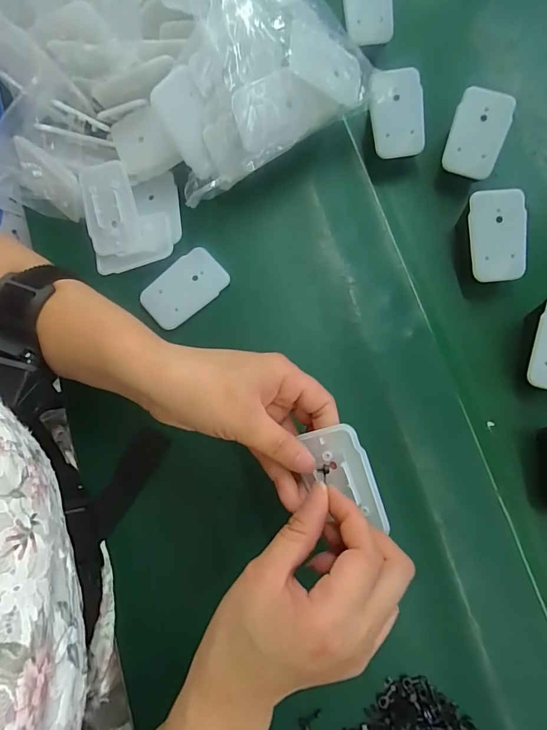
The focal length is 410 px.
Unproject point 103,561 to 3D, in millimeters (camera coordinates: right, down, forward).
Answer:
(-124, 143, 298)

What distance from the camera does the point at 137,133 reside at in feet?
1.064

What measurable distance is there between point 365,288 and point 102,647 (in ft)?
1.072

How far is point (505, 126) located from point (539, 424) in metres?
0.238

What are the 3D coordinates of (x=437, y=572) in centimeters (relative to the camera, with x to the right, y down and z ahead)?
(11.7, 14.9, 29.4)

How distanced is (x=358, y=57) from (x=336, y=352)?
229 mm

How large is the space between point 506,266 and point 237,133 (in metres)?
0.229

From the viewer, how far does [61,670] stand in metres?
0.185

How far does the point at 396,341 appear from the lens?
330mm

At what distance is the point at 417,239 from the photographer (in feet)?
1.183

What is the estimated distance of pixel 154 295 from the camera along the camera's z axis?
334 mm

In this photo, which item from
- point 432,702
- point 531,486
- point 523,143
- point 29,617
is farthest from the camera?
point 523,143

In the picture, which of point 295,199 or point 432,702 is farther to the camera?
point 295,199

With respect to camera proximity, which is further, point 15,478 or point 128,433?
point 128,433

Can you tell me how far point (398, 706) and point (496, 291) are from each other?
31.5 centimetres

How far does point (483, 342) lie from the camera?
335mm

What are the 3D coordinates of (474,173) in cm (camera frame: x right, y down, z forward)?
(16.6, -15.8, 33.8)

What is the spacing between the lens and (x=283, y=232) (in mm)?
351

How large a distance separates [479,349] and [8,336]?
0.344 meters

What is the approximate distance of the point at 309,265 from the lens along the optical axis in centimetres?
34.4

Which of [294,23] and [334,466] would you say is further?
[294,23]

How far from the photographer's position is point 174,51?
0.986ft

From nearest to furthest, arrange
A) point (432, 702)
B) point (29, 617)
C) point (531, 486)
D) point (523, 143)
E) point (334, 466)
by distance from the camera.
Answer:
point (29, 617)
point (334, 466)
point (432, 702)
point (531, 486)
point (523, 143)
